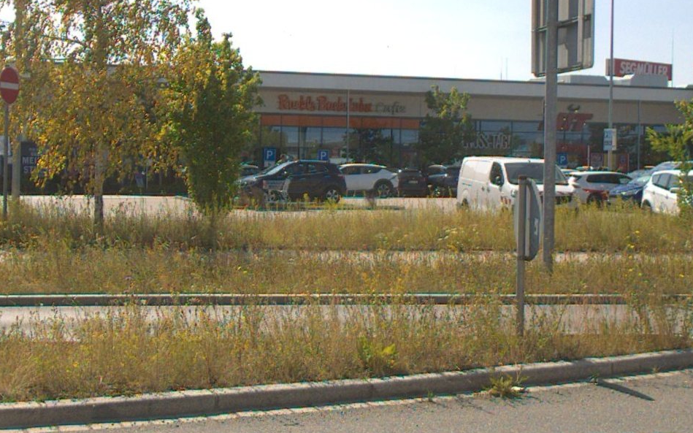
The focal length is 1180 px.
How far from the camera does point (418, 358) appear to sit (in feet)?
26.9

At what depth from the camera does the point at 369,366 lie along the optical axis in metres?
7.83

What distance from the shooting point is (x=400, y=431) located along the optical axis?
675 centimetres

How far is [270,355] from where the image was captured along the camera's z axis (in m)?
7.86

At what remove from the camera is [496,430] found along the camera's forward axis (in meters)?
6.80

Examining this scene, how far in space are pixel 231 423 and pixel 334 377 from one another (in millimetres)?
1050

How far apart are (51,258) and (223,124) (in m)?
11.5

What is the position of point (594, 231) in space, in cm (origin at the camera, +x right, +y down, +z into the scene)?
(430, 24, 2076)

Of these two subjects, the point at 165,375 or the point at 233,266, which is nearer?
the point at 165,375

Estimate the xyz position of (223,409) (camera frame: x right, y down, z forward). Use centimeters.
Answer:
(-73, 109, 696)

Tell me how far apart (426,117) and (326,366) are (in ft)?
195

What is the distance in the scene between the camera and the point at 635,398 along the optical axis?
782 cm

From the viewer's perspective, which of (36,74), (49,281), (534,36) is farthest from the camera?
(36,74)

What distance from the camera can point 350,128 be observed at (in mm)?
66705

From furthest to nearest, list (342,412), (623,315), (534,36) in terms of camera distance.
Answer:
(534,36), (623,315), (342,412)

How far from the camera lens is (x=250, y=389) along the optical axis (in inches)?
279

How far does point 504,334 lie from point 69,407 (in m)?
3.41

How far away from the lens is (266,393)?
283 inches

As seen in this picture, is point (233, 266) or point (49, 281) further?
point (233, 266)

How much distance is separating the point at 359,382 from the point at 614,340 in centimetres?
258

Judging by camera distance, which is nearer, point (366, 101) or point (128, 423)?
point (128, 423)

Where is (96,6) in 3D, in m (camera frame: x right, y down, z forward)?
(-4.57, -3.66, 21.27)

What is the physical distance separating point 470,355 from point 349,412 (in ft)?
4.73
